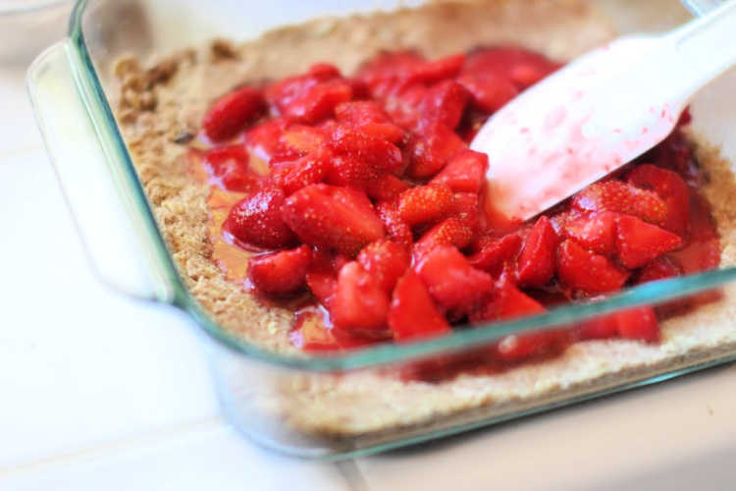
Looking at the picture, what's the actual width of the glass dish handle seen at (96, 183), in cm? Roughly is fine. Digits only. 2
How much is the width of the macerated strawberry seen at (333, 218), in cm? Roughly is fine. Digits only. 2
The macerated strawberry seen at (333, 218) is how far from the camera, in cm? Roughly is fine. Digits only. 38
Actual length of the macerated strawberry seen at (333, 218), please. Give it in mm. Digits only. 32
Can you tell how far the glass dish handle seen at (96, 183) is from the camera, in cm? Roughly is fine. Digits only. 37
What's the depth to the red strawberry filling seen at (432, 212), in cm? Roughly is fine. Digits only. 39
